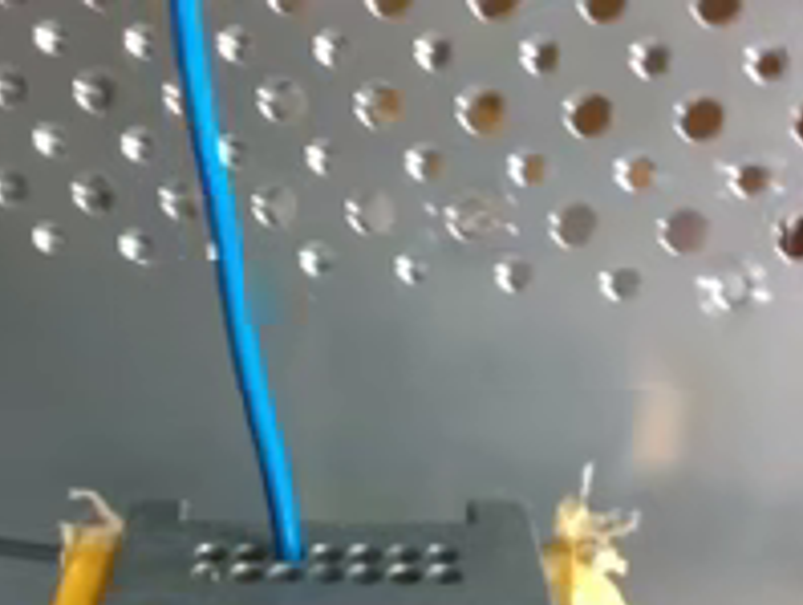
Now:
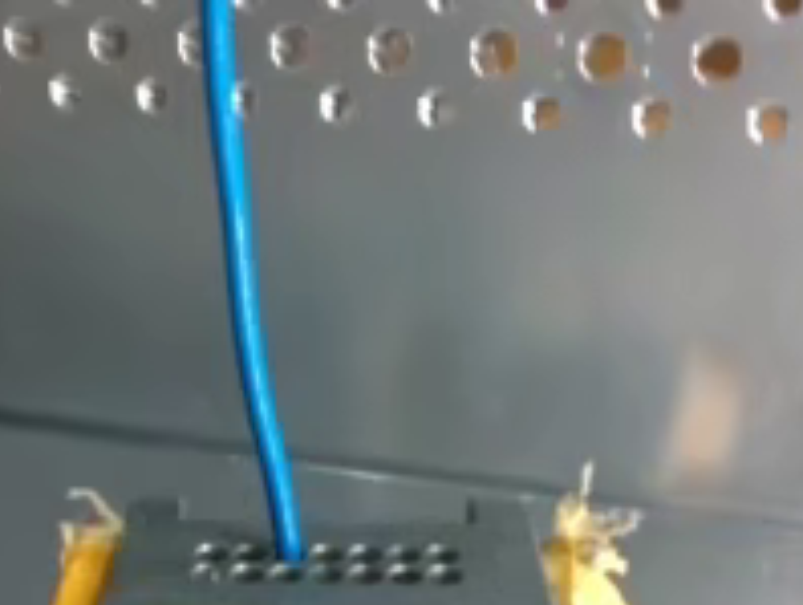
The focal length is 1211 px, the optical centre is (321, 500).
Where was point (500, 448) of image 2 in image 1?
hidden
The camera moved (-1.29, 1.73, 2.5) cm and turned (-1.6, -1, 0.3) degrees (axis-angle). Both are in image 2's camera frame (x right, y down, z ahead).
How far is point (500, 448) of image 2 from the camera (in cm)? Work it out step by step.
In image 1: hidden, so can't triangulate
Depth by eye ≈ 24.5 cm
